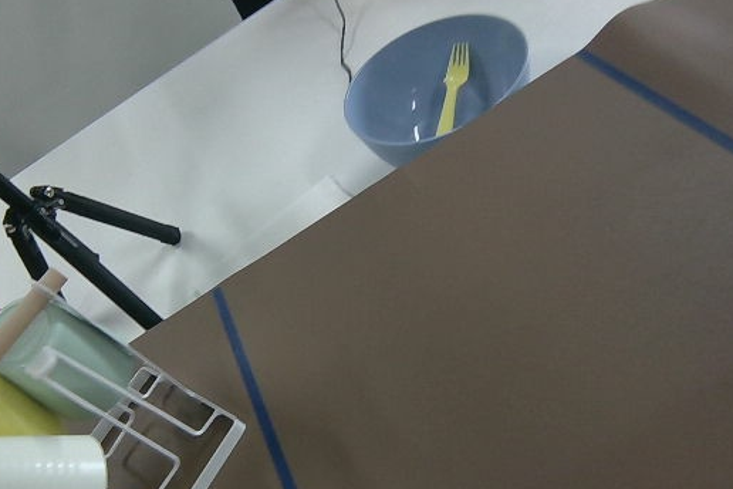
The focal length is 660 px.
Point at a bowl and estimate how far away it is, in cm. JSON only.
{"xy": [394, 98], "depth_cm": 72.8}
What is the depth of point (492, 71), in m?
0.699
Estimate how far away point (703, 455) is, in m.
0.366
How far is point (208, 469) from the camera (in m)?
0.494
